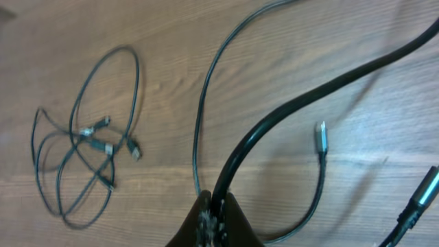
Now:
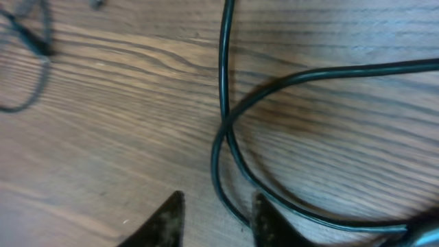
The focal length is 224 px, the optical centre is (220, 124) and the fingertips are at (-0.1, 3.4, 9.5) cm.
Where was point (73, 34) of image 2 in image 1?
[125, 175]
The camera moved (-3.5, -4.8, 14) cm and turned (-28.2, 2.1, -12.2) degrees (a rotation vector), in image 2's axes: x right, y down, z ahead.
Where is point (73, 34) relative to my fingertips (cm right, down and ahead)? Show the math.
Same point in image 1: (125, 175)
Lens distortion: small
Corrected for the turn = (125, 175) rotated by (28.2, -2.1, 12.2) degrees = (115, 39)
Parallax in x = 115 − 73 = 42 px
Pixels from centre = 115 − 220 = -105 px
Depth = (focal length × move right − pixels from centre × move ahead) / parallax = (224 × (-3.5) − (-105) × 14) / 42 = (-784 − (-1470)) / 42 = 686 / 42 = 16.3 cm
Right of the camera ≈ -10.9 cm
Down from the camera ≈ -6.6 cm
From the fingertips = (right, down, depth) − fingertips = (-10.9, -6.6, 16.3) − (-0.1, 3.4, 9.5) = (-10.8, -10.0, 6.8) cm
Between the fingers? no
